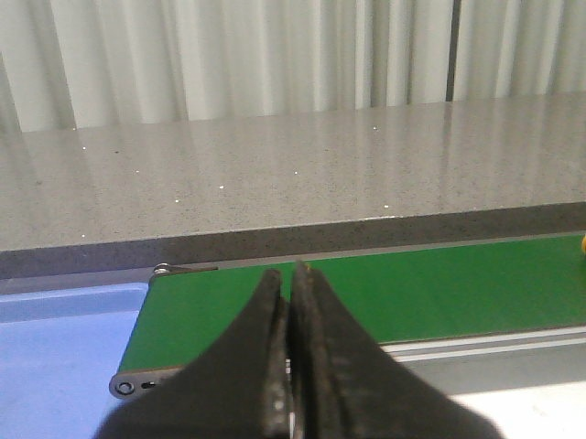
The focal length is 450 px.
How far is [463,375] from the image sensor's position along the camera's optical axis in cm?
45.0

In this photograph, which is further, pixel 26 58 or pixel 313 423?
pixel 26 58

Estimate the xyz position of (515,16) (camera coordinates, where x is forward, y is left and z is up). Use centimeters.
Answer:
(110.7, -54.3, 44.6)

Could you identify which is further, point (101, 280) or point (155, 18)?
point (155, 18)

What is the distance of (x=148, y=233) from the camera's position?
0.570 metres

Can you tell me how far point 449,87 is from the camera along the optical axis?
1.170m

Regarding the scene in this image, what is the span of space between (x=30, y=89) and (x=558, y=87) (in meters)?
1.341

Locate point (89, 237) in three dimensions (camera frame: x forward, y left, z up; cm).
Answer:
(57.2, 25.9, -4.8)

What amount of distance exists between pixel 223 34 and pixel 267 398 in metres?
1.105

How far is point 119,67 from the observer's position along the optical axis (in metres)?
1.079

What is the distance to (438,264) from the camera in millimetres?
505

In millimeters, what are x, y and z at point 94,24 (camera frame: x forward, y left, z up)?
(1031, 453, 399)

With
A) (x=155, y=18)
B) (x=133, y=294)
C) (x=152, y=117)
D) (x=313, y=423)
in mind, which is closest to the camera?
(x=313, y=423)

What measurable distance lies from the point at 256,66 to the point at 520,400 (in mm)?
915

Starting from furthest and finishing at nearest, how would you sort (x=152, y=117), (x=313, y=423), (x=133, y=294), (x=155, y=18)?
(x=152, y=117), (x=155, y=18), (x=133, y=294), (x=313, y=423)

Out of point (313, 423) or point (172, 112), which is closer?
point (313, 423)

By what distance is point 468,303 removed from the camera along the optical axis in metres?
0.442

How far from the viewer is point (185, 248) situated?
0.569 meters

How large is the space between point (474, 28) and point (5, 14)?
1099 mm

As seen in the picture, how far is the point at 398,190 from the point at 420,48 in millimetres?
619

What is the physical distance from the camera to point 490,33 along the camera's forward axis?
44.09 inches

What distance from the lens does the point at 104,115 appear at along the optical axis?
3.674ft

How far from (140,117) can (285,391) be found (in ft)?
3.755
